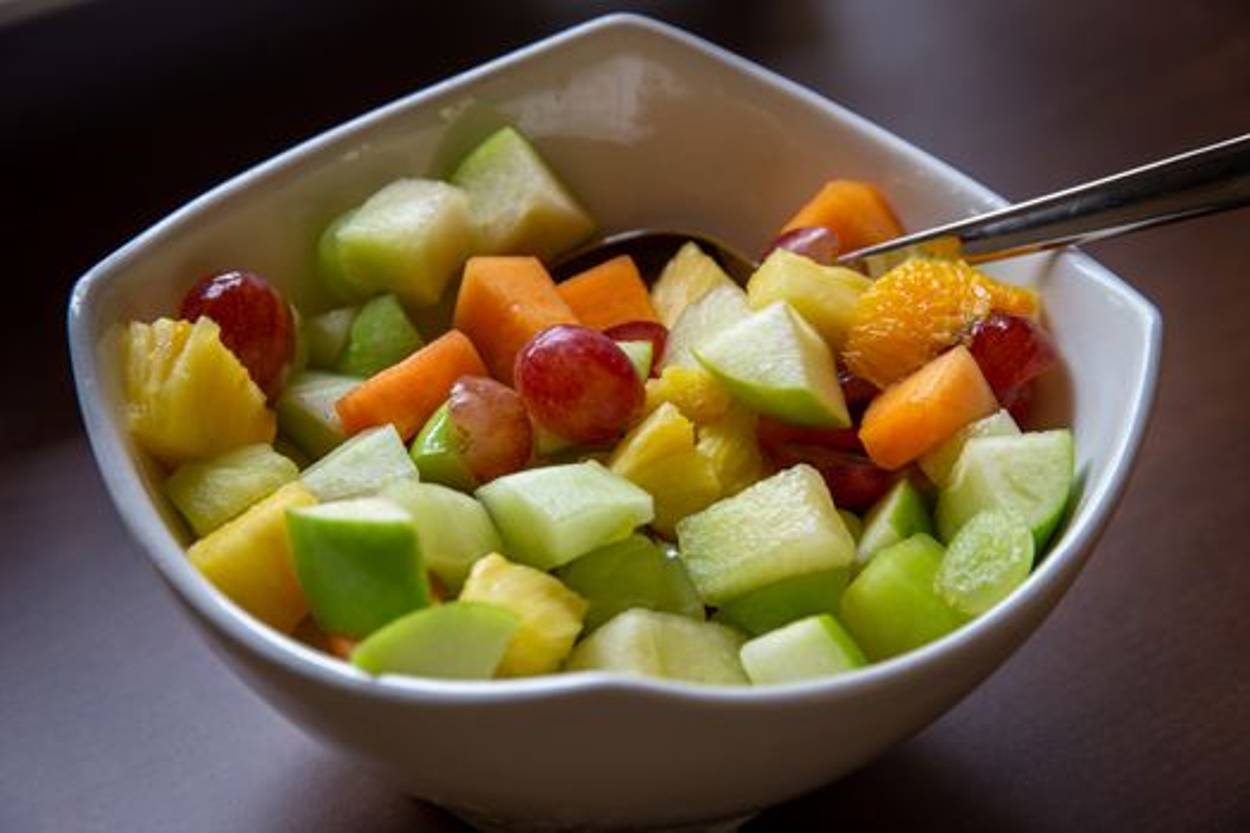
Operator: distance camera the red grape near <577, 384>
No need to be exact. Tell me briefly.
Robot: From the viewpoint of this photo, the red grape near <577, 384> is 44 centimetres away.
Operator: Under 20 centimetres from the camera, the bowl interior near <622, 170>?
Robot: No
Operator: how far away is the pineapple chunk near <258, 560> from the camera in this shot
No need to be exact. Tell me briefly.
Robot: Relative to the camera, the pineapple chunk near <258, 560> sits at a depth of 41 centimetres.
Operator: distance camera the surface at <722, 96>
No need to be exact. Tell me briefly.
Robot: From the lens, the surface at <722, 96> is about 51 centimetres away.
